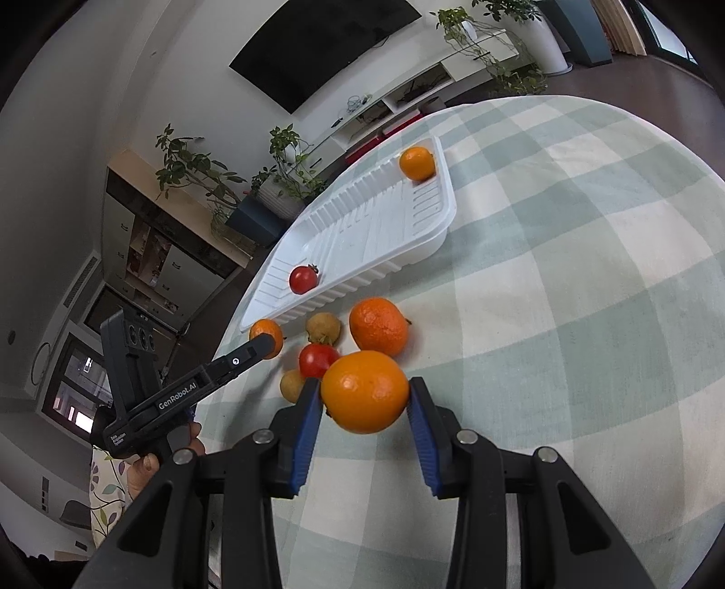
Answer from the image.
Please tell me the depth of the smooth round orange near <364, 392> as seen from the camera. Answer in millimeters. Maybe 97 millimeters.
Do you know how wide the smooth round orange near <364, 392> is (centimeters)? Approximately 3.3 centimeters.
